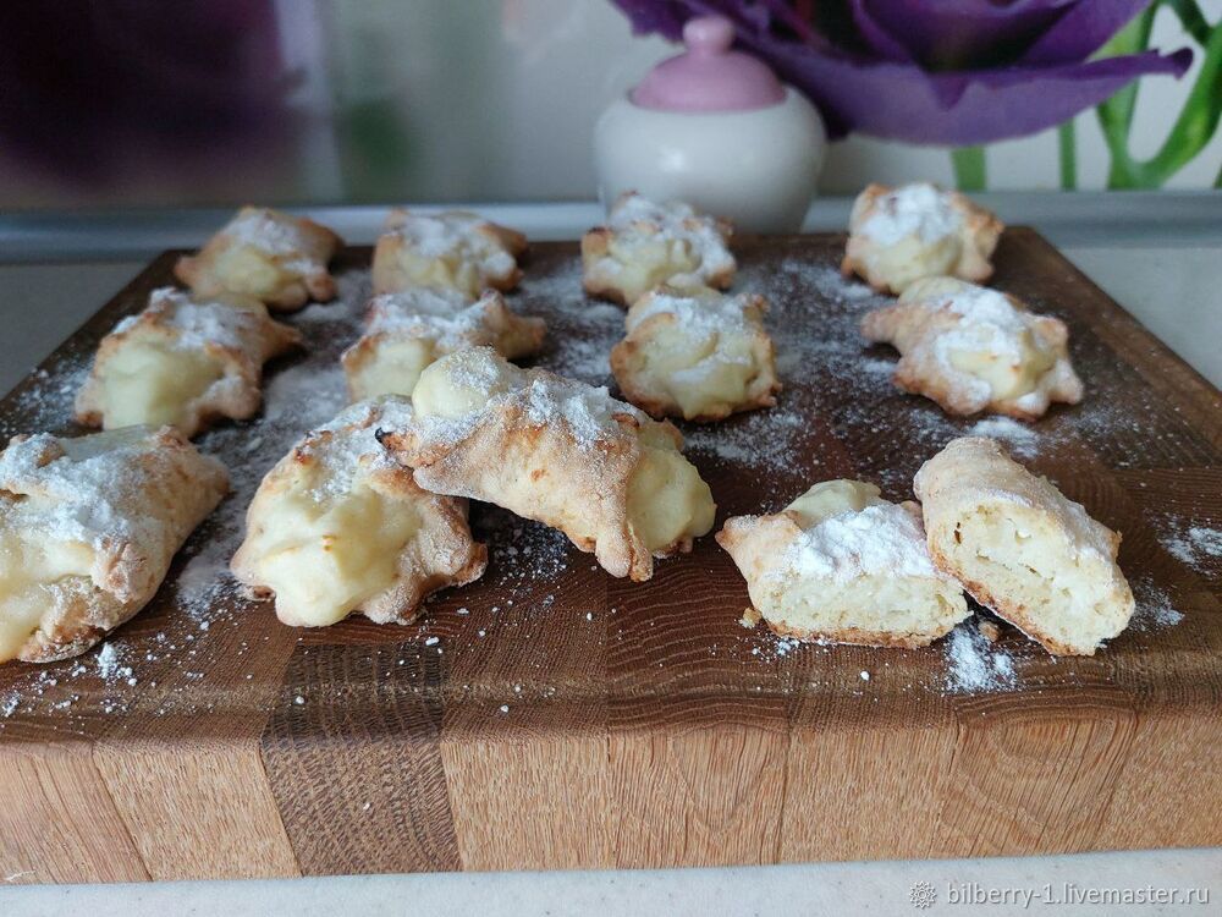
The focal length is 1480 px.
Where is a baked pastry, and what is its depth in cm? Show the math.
Position in the image: (555, 457)
Opposite edges: (413, 396), (711, 526)
Apparent span = sqrt((711 - 413)^2 + (526 - 396)^2) = 325 px
Actual span: about 9.0 cm
Distance from the camera = focal length * actual span / apparent span = 1480 * 9.0 / 325 = 41.0 cm
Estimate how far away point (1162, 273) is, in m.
0.663
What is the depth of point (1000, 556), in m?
0.398
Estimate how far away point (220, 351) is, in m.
0.493
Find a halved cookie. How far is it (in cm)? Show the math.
Position in the image: (845, 569)
Opposite edges: (720, 532), (967, 605)
Apparent span = sqrt((967 - 720)^2 + (605 - 532)^2) = 258 px
Actual span: about 7.0 cm
Distance from the camera = focal length * actual span / apparent span = 1480 * 7.0 / 258 = 40.2 cm
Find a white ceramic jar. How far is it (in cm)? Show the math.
Position in the image: (714, 136)
Opposite edges: (609, 106), (821, 165)
Apparent span = sqrt((821 - 609)^2 + (165 - 106)^2) = 220 px
Actual span: about 9.2 cm
Distance from the camera = focal length * actual span / apparent span = 1480 * 9.2 / 220 = 61.9 cm
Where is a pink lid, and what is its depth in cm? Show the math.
Position in the image: (709, 75)
Opposite edges: (640, 81), (772, 72)
Apparent span = sqrt((772 - 640)^2 + (81 - 72)^2) = 132 px
Actual span: about 5.5 cm
Distance from the camera = focal length * actual span / apparent span = 1480 * 5.5 / 132 = 61.7 cm
